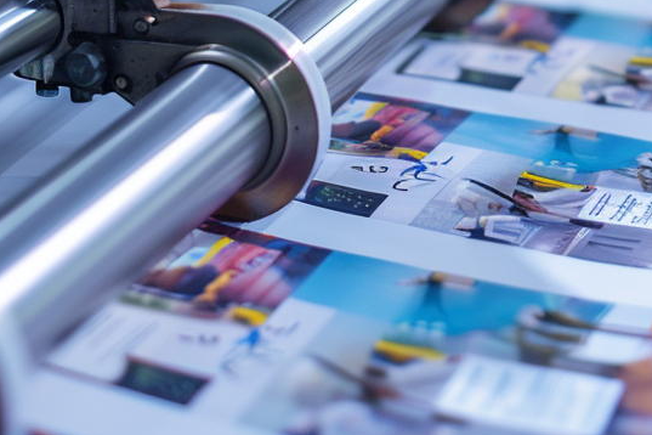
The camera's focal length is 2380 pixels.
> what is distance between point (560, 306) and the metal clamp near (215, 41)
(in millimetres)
161 mm
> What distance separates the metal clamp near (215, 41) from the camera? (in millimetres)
891 mm
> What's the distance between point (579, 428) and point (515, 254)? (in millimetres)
117 mm
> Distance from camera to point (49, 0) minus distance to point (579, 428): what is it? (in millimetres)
123 mm
